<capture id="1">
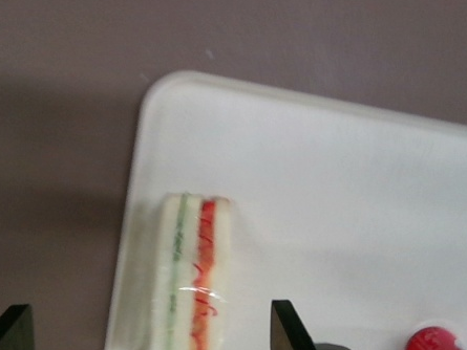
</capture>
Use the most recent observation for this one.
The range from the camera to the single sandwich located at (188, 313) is 25.9 centimetres.
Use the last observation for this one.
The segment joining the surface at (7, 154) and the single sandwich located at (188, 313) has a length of 17.2 centimetres.
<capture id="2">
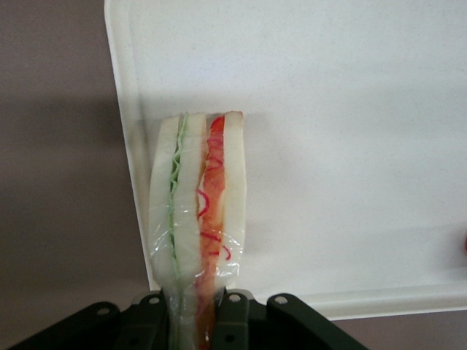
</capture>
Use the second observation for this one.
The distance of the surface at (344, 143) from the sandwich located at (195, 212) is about 12.4 centimetres.
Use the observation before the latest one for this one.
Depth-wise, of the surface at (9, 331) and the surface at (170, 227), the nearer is the surface at (9, 331).
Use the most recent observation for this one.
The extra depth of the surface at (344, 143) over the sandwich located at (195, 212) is 6.4 centimetres.
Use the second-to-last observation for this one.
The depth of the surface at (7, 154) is 28.6 centimetres.
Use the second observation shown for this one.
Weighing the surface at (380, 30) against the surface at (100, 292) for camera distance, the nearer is the surface at (380, 30).
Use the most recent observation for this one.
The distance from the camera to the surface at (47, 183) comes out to 20.1 centimetres.
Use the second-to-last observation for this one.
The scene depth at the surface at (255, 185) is 32.1 centimetres.
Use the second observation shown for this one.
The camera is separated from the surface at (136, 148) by 19.5 centimetres.
